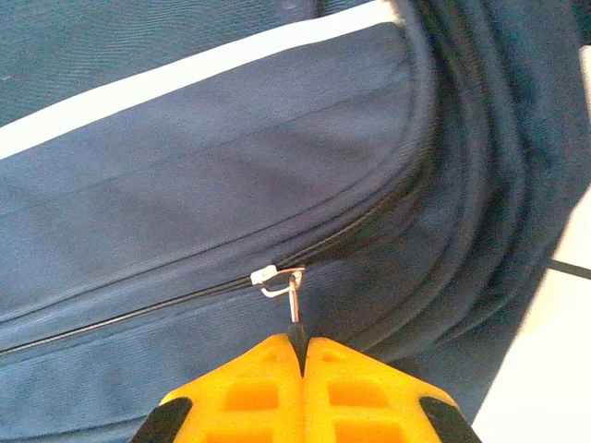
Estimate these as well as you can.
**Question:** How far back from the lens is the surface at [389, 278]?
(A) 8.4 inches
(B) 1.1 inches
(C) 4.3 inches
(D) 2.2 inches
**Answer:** C

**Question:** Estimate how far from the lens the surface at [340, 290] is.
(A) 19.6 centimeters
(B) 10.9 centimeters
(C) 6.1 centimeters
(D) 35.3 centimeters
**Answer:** B

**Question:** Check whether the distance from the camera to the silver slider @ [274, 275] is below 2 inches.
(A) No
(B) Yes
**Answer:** A

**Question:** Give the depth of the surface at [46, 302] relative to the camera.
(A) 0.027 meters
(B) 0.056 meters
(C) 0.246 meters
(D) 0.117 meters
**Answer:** D

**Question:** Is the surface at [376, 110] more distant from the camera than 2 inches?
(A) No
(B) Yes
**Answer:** B

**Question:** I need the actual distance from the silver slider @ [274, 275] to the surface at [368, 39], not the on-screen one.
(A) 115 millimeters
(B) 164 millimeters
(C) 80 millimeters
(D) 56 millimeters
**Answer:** C

